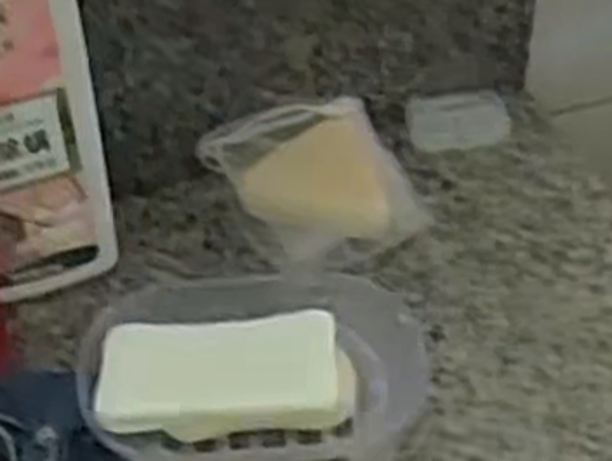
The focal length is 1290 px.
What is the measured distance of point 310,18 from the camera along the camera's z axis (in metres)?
0.685

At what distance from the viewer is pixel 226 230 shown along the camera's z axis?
0.697m

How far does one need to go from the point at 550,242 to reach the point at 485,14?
13.4 centimetres

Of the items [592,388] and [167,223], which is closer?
[592,388]

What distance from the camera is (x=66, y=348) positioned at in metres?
0.655

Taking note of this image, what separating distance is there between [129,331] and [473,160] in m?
0.250

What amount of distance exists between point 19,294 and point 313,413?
0.185 m

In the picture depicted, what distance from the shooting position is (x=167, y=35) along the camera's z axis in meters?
0.661

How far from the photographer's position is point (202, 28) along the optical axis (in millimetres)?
663

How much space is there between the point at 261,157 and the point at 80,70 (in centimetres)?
13.6

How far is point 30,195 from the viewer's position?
2.041 feet

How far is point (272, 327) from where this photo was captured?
0.582 m

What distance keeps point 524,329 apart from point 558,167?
0.393 ft

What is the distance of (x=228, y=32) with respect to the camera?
67.0 centimetres

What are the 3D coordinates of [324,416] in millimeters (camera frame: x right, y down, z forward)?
(8, 82, 562)

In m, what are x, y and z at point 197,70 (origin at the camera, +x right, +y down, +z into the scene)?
(-0.057, -0.084, 0.680)

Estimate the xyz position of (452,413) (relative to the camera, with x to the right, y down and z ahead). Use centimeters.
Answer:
(7.0, 8.8, 61.7)

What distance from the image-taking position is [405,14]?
70.6cm

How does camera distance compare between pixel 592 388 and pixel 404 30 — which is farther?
pixel 404 30

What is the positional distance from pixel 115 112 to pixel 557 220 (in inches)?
9.67
